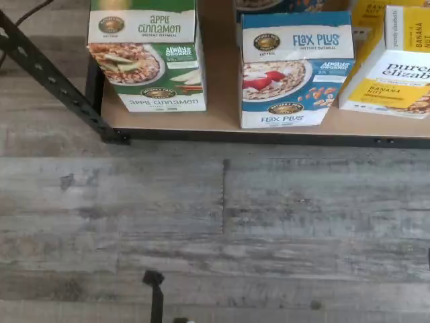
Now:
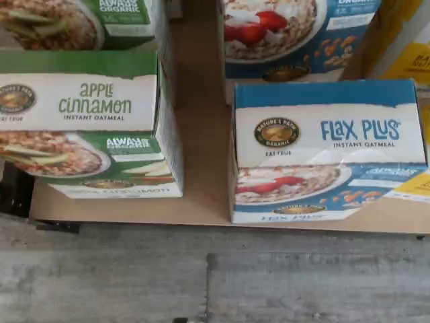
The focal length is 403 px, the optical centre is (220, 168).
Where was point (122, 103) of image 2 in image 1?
[175, 26]
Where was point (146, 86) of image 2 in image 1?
[189, 17]
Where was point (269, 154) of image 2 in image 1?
[262, 54]
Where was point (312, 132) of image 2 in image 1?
[287, 41]
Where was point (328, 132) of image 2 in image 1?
[296, 41]
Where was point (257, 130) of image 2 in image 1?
[255, 41]
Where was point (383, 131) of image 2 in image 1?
[329, 40]
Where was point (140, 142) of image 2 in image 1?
[185, 50]
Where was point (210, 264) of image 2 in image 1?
[226, 166]
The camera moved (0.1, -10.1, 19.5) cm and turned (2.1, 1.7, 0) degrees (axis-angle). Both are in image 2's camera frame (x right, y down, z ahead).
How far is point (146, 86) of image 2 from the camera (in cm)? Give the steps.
In image 1: (189, 17)
Lens distortion: small
Corrected for the turn = (189, 17) rotated by (-2.1, -1.7, 0) degrees = (177, 33)
Parallax in y = 33 - 86 = -53 px
Pixels from centre = 33 - 168 = -135 px
Depth = (focal length * move down - pixels from centre * move ahead) / parallax = (403 * (-10.1) - (-135) * 19.5) / (-53) = (-4070.3 - (-2632.5)) / (-53) = -1437.8 / (-53) = 27.1 cm
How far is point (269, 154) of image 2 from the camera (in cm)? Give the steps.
In image 1: (262, 54)
Lens distortion: small
Corrected for the turn = (262, 54) rotated by (-2.1, -1.7, 0) degrees = (250, 70)
Parallax in y = 70 - 154 = -84 px
Pixels from centre = 70 - 168 = -98 px
Depth = (focal length * move down - pixels from centre * move ahead) / parallax = (403 * (-10.1) - (-98) * 19.5) / (-84) = (-4070.3 - (-1911)) / (-84) = -2159.3 / (-84) = 25.7 cm
